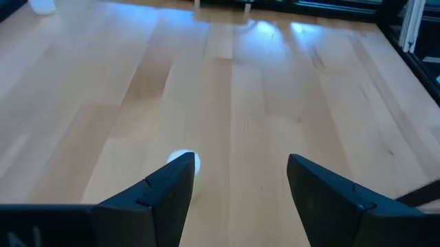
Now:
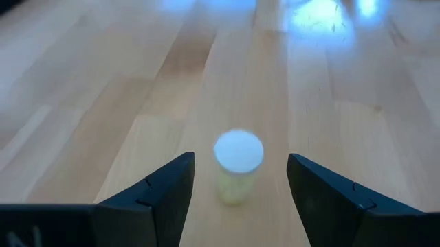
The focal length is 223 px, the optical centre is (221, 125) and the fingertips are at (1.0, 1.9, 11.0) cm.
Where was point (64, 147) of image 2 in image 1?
[45, 169]
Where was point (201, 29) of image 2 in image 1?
[158, 59]
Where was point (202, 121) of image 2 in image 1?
[160, 141]
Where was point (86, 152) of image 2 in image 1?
[65, 173]
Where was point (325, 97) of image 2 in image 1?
[259, 113]
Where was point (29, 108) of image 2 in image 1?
[9, 136]
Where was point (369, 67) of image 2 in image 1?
[294, 87]
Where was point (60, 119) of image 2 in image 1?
[38, 145]
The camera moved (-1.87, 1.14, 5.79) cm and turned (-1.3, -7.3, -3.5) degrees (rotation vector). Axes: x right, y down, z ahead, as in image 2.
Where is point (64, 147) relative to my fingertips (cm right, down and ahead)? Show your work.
In image 1: (45, 169)
Lens distortion: small, but the shift is too small to rely on once the turn is undone
Depth ≈ 18.6 cm
Right of the camera = (x - centre x) · depth / focal length = (64 - 221) · 18.6 / 223 = -13.1 cm
Down from the camera = (y - centre y) · depth / focal length = (147 - 125) · 18.6 / 223 = 1.8 cm
Offset = (right, down, depth) - fingertips = (-13.1, 1.8, 18.6) - (1.0, 1.9, 11.0) = (-14.1, -0.1, 7.6) cm
Between the fingers? no
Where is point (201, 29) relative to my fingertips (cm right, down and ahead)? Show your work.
In image 1: (158, 59)
Lens distortion: small
With the camera's turn undone = (158, 59) rotated by (1.3, 7.3, 3.5) degrees = (192, 52)
Parallax in y = 52 - 29 = 23 px
Pixels from centre = 52 - 125 = -73 px
Depth = (focal length · move down - pixels from centre · move ahead) / parallax = (223 · 1.14 - (-73) · 5.79) / 23 = (254.22 - (-422.67)) / 23 = 676.89 / 23 = 29.4 cm
Right of the camera ≈ -2.8 cm
Down from the camera ≈ -12.7 cm
Offset = (right, down, depth) - fingertips = (-2.8, -12.7, 29.4) - (1.0, 1.9, 11.0) = (-3.8, -14.6, 18.4) cm
Between the fingers? no
